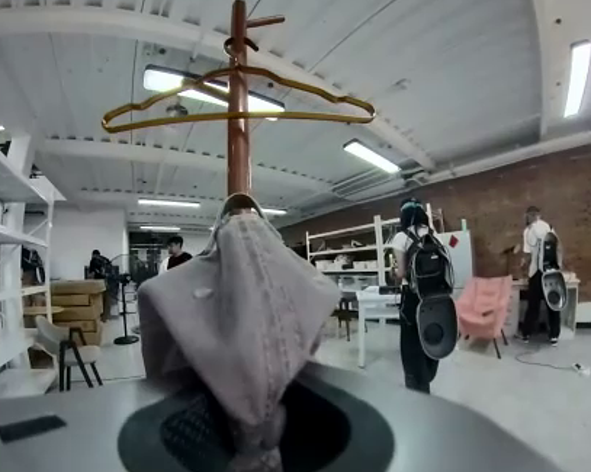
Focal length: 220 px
> Which is closer: point [416, 180], the rack pole located at [238, 96]?
rack pole located at [238, 96]
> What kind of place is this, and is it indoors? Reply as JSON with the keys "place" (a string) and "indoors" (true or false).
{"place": "workshop or studio room", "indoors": true}
> Guess how far point [343, 92] is from the lens. Report lengths in m. Number only.
2.12
> Check which of point [199, 147] and point [90, 241] is farther from the camera.
point [90, 241]
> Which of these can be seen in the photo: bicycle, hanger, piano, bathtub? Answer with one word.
Hanger
> Tell me whether point [411, 102] is closer to the camera than point [305, 163].
yes
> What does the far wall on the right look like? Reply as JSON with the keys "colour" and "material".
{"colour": "reddish brown", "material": "brick"}
